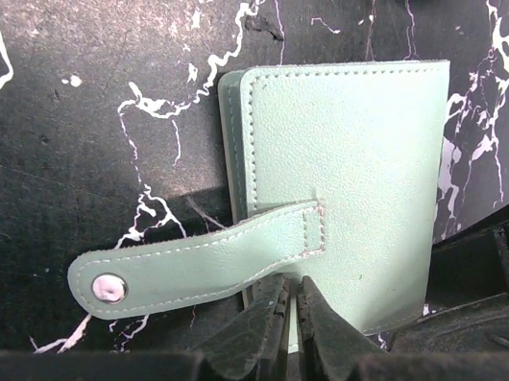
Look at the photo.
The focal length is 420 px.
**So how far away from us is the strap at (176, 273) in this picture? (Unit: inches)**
About 4.9 inches.

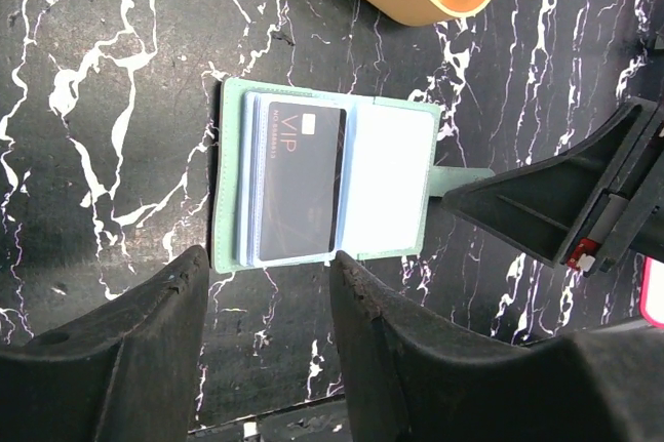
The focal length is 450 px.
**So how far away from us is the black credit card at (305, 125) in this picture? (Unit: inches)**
About 9.6 inches.

